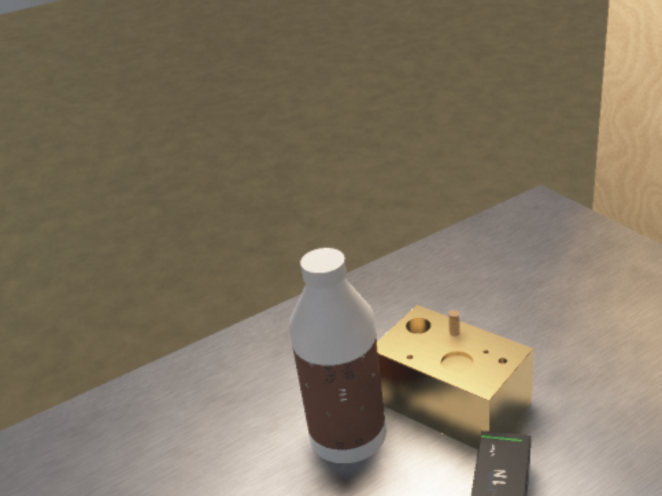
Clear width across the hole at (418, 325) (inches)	0.8
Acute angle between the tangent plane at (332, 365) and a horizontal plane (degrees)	90
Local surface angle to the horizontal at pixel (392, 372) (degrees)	90
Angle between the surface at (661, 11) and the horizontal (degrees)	90
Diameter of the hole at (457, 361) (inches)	1.0
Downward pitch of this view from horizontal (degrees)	32
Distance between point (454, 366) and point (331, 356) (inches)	4.4
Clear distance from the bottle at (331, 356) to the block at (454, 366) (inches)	0.4
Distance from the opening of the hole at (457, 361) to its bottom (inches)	0.2
